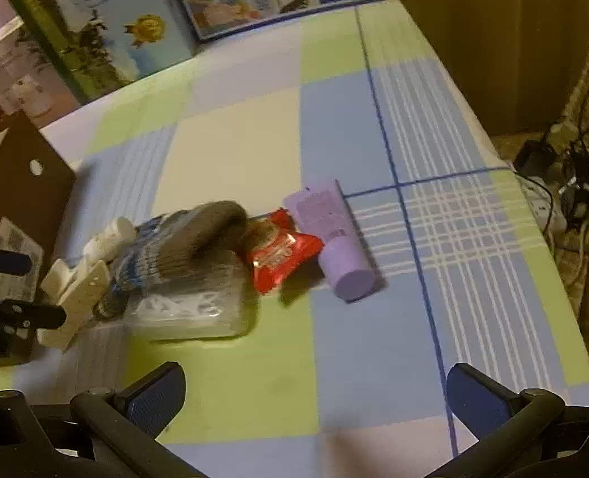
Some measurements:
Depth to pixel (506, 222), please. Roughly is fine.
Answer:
27 centimeters
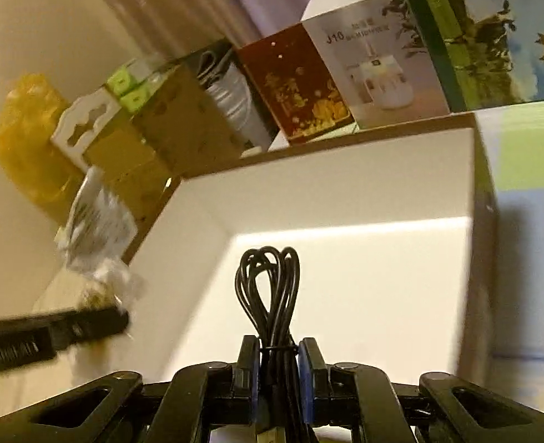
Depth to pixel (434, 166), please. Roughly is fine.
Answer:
33 centimeters
